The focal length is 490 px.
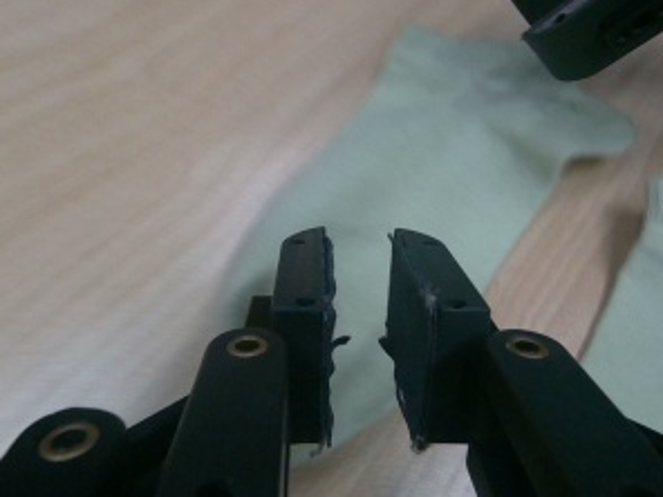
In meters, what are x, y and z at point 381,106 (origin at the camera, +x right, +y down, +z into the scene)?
(0.019, -0.055, 0.190)

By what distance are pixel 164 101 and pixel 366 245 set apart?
9.4 cm

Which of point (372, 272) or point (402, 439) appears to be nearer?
point (402, 439)

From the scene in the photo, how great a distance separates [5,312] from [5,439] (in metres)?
0.035

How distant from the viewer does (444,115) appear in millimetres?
191

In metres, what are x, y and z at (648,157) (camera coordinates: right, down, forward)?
(0.122, -0.035, 0.191)

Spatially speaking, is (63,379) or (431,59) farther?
(431,59)

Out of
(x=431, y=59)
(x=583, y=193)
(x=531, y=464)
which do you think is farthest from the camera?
(x=431, y=59)

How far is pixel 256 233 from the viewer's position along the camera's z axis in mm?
154

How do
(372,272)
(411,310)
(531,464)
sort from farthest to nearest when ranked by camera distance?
(372,272)
(411,310)
(531,464)

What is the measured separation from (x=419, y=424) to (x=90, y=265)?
109 mm

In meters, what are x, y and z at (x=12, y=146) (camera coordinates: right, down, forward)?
(-0.109, -0.035, 0.161)

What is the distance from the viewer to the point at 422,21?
8.76 inches

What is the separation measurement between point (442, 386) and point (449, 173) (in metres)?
0.113

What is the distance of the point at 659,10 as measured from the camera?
0.139m

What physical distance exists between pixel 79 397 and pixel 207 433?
8.7cm

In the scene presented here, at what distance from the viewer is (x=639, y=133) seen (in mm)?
198

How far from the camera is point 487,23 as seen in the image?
0.744 feet

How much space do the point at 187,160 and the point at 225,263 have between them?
0.143 feet

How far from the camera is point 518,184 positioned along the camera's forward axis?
0.579 ft

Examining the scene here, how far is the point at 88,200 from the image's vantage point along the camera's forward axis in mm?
154

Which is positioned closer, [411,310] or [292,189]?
[411,310]

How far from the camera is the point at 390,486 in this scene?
0.120 m
